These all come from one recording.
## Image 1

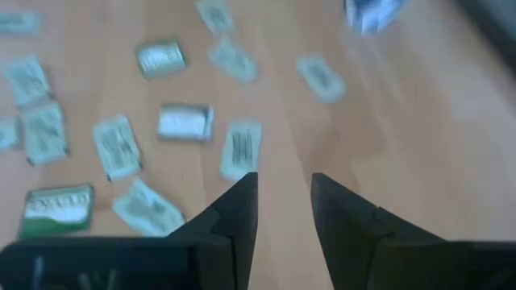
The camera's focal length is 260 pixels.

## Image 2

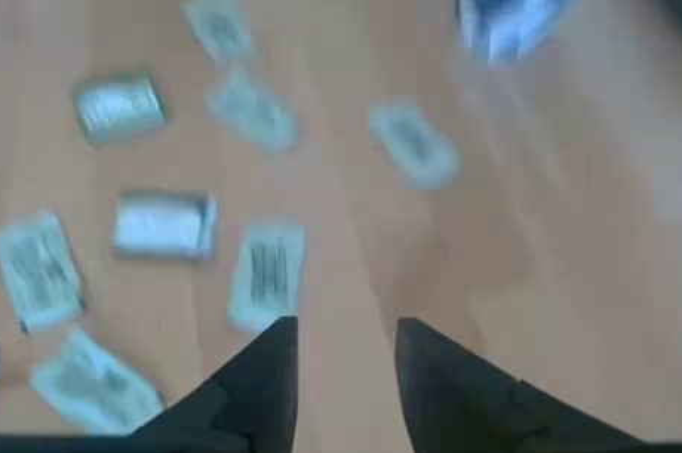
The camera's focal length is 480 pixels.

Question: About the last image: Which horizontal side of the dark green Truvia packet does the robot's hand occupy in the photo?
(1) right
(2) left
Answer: (1)

